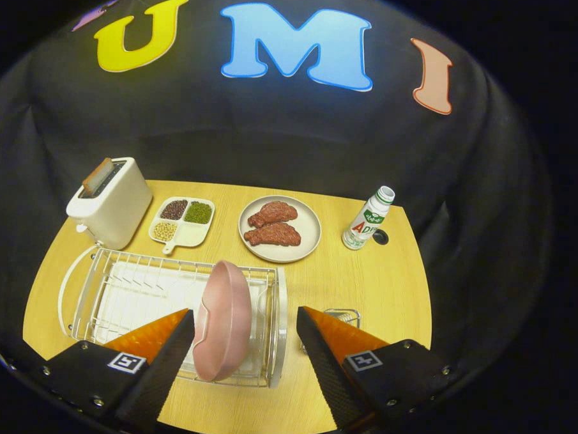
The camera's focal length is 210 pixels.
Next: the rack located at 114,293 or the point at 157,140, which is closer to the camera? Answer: The rack located at 114,293.
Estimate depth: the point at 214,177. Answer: 24.1 in.
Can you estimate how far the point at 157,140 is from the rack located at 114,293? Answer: 19.2 in.
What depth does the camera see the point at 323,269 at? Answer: 18.2 in.
